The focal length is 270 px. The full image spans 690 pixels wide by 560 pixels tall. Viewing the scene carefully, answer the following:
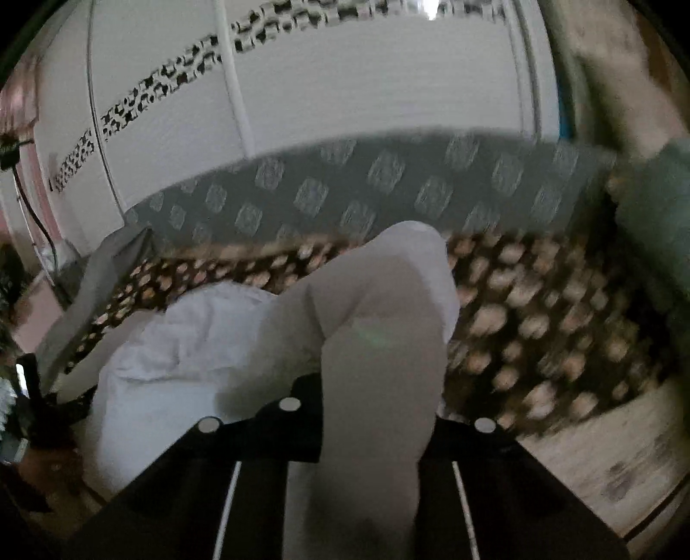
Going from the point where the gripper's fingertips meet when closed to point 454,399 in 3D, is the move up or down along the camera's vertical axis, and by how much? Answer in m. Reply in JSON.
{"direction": "down", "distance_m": 0.095}

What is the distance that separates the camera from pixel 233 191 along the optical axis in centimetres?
64.0

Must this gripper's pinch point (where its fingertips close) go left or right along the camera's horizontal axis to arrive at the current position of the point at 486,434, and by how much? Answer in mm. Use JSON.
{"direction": "right", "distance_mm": 40}

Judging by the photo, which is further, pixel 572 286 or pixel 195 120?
pixel 195 120

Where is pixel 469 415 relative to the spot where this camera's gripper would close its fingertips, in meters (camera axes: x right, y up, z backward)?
(0.134, -0.107, -0.113)

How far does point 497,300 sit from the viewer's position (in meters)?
0.37

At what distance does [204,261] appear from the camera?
2.112ft

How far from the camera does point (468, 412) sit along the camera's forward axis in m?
0.25

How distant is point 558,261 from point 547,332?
0.664 ft

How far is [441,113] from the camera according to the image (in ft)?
2.14

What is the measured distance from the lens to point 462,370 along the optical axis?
0.29 m

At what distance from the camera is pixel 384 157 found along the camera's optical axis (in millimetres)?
539

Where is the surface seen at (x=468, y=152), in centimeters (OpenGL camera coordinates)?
(26.7, 29.0, -48.6)

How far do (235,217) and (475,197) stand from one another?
603 millimetres

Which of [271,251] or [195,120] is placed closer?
[271,251]

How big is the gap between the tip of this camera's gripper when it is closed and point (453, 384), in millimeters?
216

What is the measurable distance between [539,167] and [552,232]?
0.15m

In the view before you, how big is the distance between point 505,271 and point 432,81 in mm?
619

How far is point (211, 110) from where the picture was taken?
2.451 feet

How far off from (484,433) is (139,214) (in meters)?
1.10

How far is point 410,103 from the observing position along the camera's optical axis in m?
0.65

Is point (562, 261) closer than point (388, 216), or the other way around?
point (562, 261)

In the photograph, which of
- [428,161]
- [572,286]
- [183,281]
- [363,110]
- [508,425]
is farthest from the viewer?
[363,110]

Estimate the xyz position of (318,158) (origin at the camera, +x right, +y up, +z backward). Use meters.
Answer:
(-0.064, 0.297, -0.571)

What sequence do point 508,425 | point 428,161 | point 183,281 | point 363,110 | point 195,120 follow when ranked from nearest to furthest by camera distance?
point 508,425, point 428,161, point 183,281, point 363,110, point 195,120

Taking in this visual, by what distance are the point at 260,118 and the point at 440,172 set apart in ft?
2.06

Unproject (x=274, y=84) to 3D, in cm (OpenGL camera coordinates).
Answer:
(-23.6, 65.5, -66.1)
